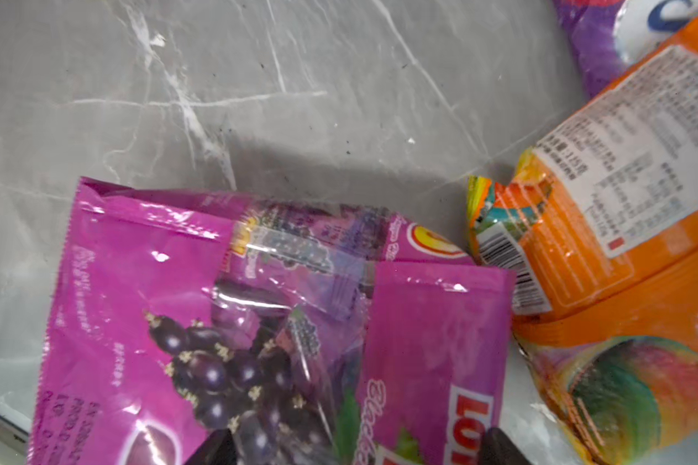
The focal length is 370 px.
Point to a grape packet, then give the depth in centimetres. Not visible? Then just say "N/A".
(275, 352), 12 cm
